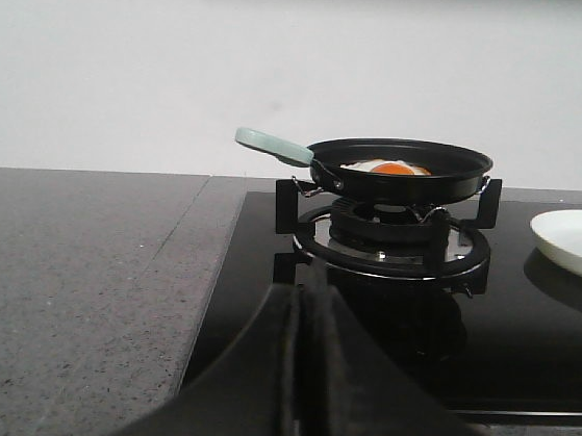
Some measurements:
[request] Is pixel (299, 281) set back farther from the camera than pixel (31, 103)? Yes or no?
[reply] No.
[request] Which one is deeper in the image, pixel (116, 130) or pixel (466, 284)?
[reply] Probably pixel (116, 130).
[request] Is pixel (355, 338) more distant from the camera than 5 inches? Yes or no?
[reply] No.
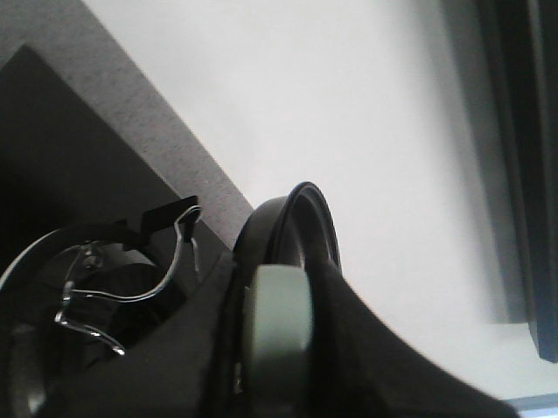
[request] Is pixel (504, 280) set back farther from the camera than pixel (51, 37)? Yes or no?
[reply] Yes.
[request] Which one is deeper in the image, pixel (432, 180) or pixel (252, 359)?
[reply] Probably pixel (432, 180).
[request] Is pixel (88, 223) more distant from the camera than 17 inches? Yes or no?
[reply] No.
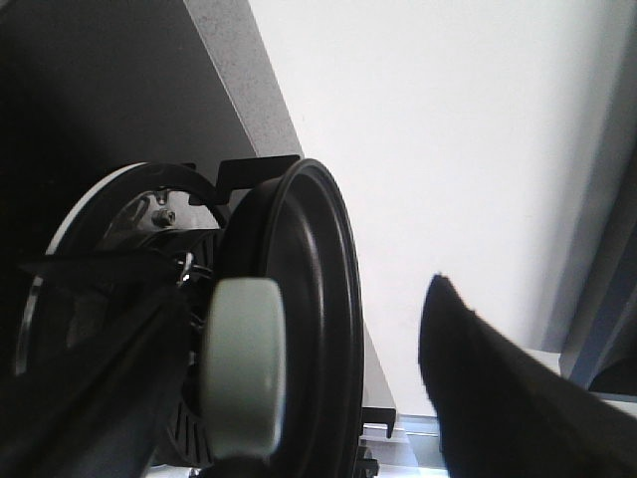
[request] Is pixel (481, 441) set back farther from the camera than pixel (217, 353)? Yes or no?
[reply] No.
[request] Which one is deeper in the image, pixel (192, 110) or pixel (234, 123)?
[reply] Probably pixel (234, 123).
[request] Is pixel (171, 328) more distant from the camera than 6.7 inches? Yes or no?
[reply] No.
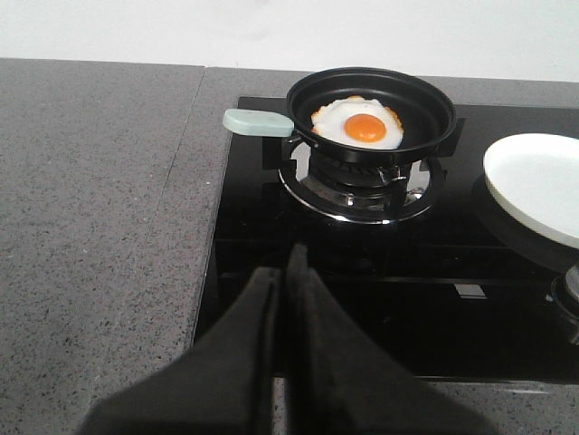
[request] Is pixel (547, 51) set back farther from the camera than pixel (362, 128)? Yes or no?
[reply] Yes.
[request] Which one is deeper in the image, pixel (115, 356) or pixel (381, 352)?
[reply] Probably pixel (115, 356).
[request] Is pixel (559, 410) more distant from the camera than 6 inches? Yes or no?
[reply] Yes.
